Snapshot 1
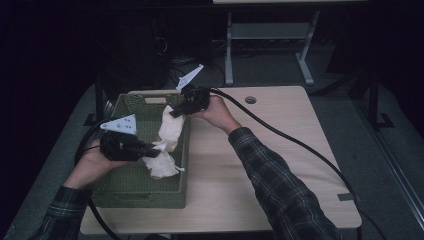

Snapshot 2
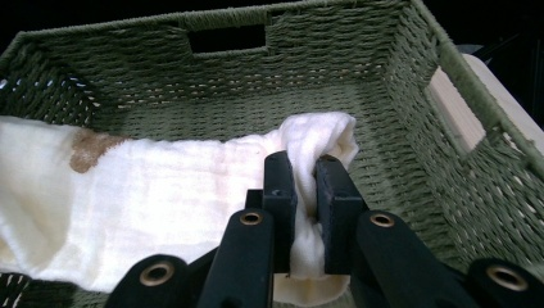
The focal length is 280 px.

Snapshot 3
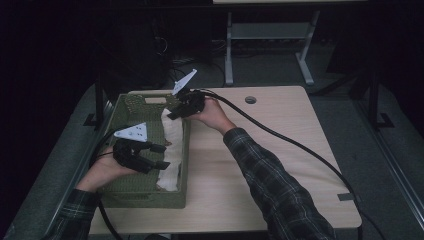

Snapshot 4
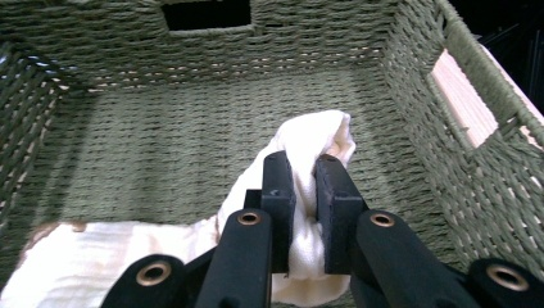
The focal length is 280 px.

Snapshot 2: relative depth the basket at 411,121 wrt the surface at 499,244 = 102mm.
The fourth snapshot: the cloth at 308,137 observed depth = 97mm.
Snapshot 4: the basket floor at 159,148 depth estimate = 282mm.
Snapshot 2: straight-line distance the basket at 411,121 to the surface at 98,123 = 366mm.
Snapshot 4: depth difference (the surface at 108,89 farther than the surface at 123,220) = 77mm.
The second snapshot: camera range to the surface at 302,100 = 353mm.
